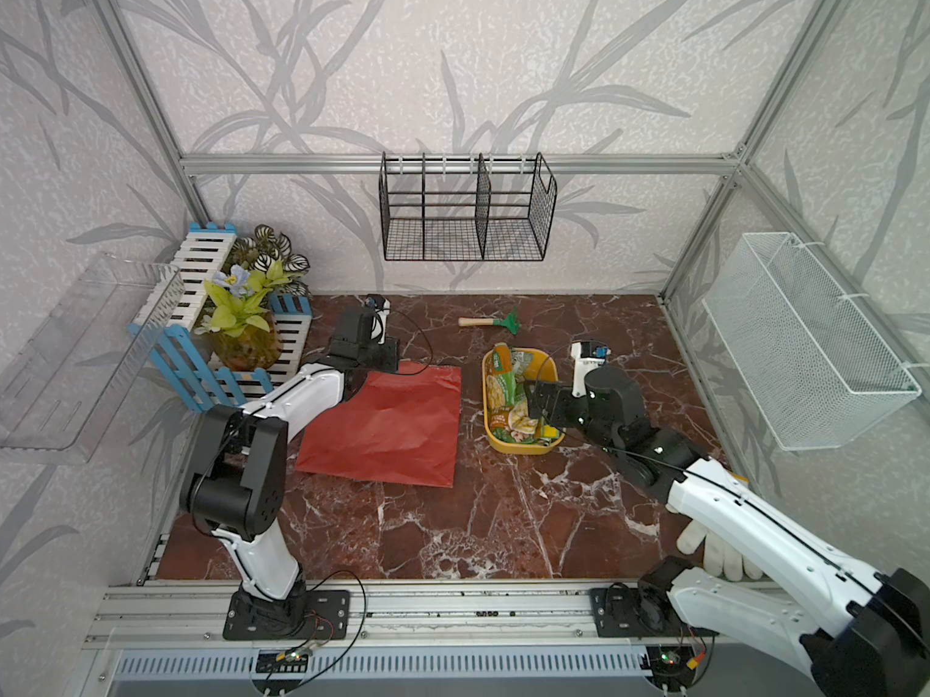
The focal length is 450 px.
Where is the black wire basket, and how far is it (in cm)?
(433, 207), 106.1 cm
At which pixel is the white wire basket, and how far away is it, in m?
(828, 381), 0.630 m
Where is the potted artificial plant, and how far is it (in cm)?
(244, 321), 85.0 cm
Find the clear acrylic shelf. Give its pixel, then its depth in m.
(50, 404), 0.652 m
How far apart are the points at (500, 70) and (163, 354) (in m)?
0.831
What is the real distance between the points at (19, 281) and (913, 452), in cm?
128.0
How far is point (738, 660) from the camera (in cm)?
70.7
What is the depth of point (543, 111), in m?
0.908
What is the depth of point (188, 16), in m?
0.772
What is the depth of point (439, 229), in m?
1.110
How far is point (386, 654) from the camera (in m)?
0.717
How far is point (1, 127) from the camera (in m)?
0.593
